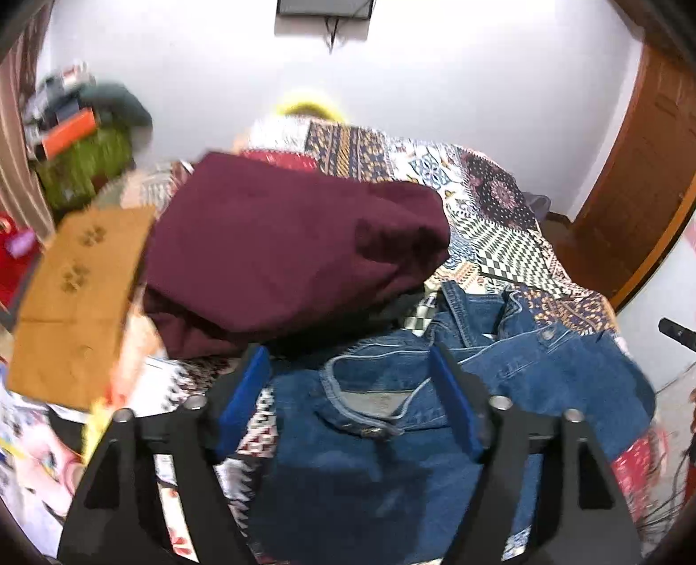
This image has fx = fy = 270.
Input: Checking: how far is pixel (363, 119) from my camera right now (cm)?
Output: 118.9 centimeters
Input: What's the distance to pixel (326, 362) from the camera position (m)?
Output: 0.255 meters
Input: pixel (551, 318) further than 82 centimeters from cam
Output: no
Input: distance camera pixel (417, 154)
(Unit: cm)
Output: 57.0 centimeters
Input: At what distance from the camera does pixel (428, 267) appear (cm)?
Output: 26.6 centimeters
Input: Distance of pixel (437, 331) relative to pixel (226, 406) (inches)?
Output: 10.1 inches
